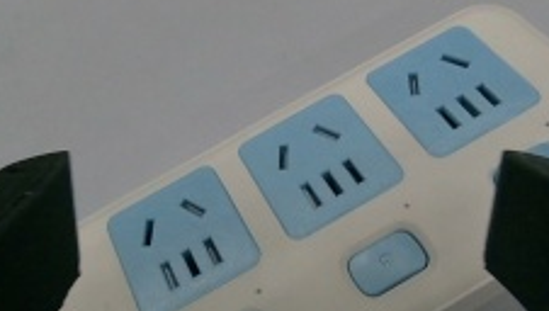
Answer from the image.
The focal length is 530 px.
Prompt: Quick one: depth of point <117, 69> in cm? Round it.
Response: ~22 centimeters

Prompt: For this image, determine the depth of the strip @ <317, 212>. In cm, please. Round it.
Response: ~13 centimeters

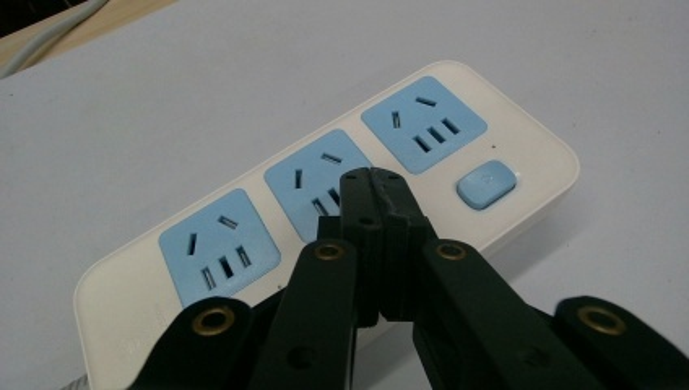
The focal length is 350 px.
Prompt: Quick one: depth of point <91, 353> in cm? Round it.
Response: ~11 centimeters

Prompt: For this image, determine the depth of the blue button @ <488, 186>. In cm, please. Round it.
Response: ~11 centimeters

